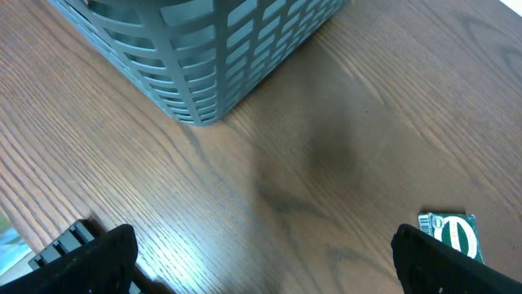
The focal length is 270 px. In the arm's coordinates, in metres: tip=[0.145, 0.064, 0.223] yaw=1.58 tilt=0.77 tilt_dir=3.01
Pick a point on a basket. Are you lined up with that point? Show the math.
Basket: at (194, 49)
Spot straight below the gripper: (235, 234)
Gap right in the image ~ -0.036 m
Gap up in the image ~ 0.108 m
Image right, in the arm's axes = (cos(yaw), sin(yaw)) = (cos(1.58), sin(1.58)) = (-0.009, 1.000)
Image up, in the arm's axes = (-sin(yaw), cos(yaw)) = (-1.000, -0.009)
Move = gap right * image right + gap up * image up = -0.036 * (-0.009, 1.000) + 0.108 * (-1.000, -0.009) = (-0.108, -0.037) m
Target = tip + move = (0.145, 0.064) + (-0.108, -0.037) = (0.037, 0.027) m
Length of the move = sqrt((-0.108)**2 + (-0.037)**2) = 0.114 m
Lined up (within 0.02 m)? 0.114 >= 0.02, so no
